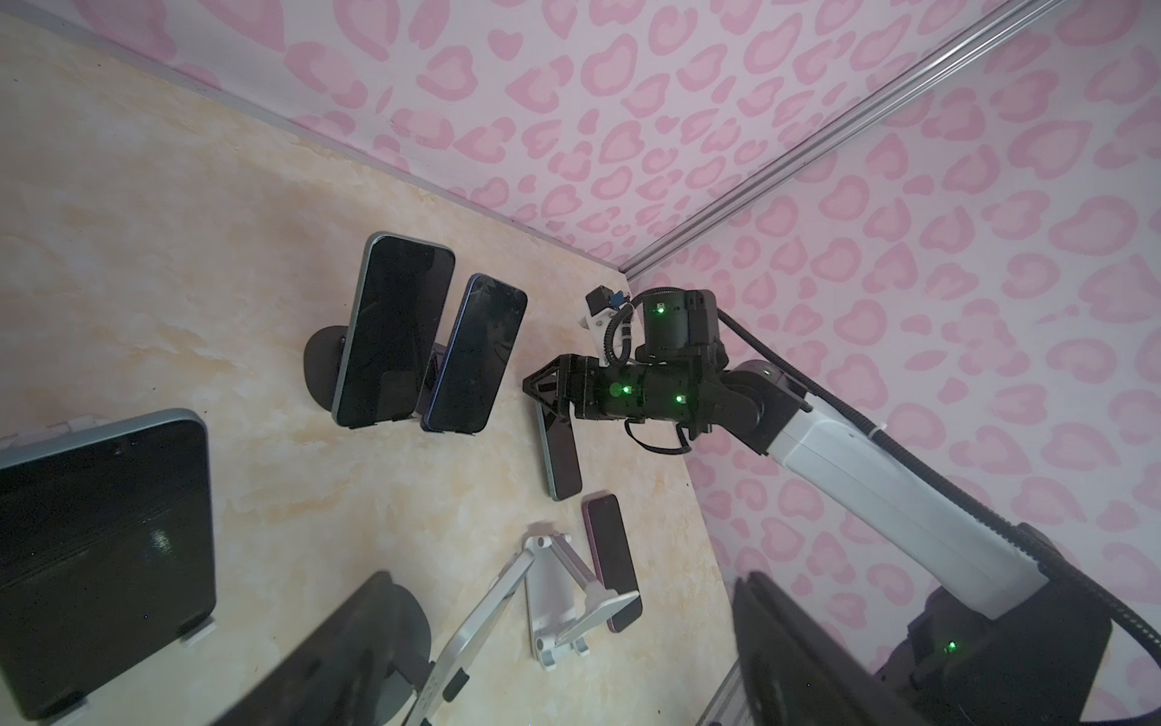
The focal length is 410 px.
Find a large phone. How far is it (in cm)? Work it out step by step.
Location: (465, 389)
Edge pixels: (451, 431), (501, 282)
Span in the image = √((501 - 451)² + (431 - 282)²) = 157 px
Physical span ≈ 14.5 cm
Distance = focal length × physical span / span in the image = 410 × 14.5 / 157 = 37.9 cm
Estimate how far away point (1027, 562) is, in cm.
26.9
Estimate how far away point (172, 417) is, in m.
0.17
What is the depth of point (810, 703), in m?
0.07
